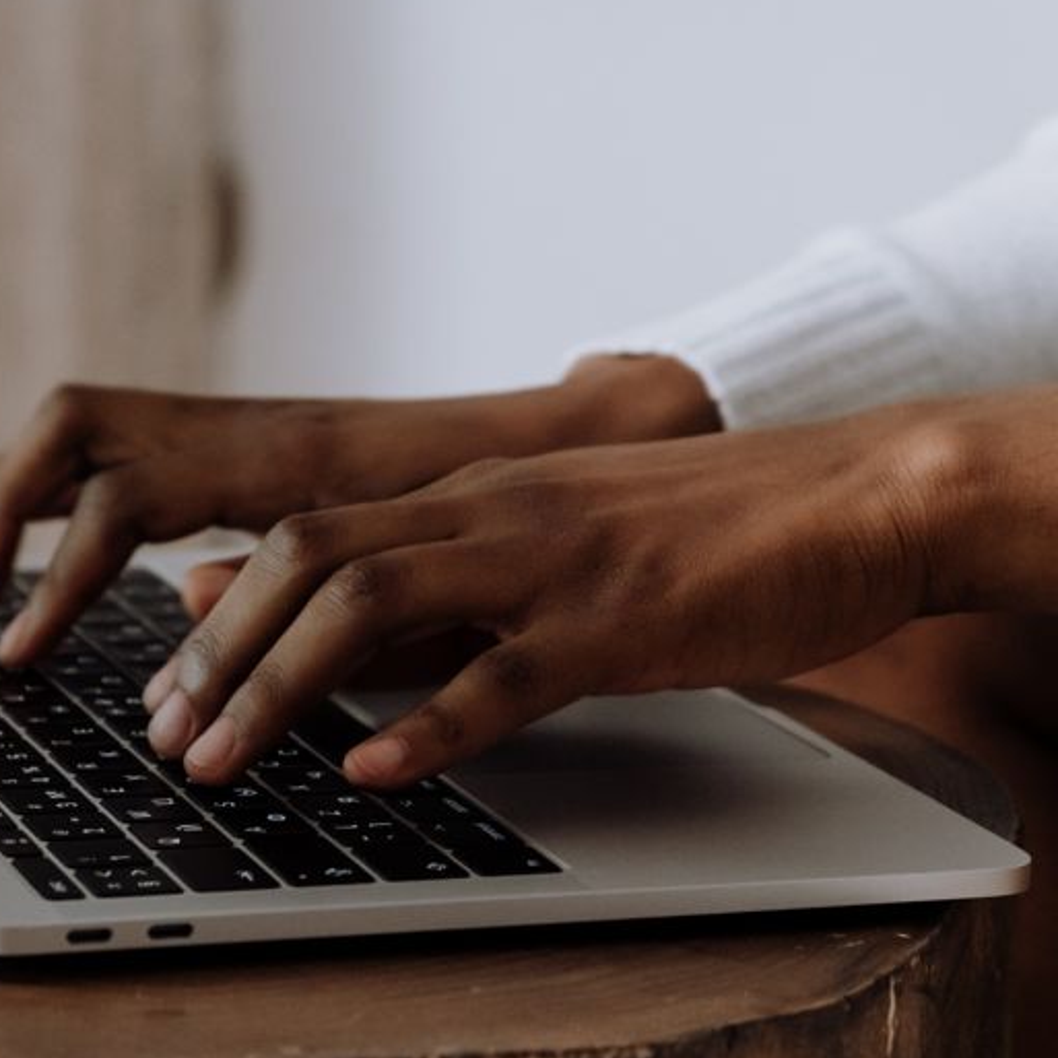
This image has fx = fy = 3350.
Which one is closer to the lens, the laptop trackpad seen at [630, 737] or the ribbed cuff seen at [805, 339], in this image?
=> the laptop trackpad
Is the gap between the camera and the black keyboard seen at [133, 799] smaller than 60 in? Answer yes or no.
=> yes
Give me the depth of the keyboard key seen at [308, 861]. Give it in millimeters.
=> 656 mm
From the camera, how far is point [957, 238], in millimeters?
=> 996 mm
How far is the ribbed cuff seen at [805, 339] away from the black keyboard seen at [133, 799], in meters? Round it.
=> 0.36 m
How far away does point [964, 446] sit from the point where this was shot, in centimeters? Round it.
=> 74 cm
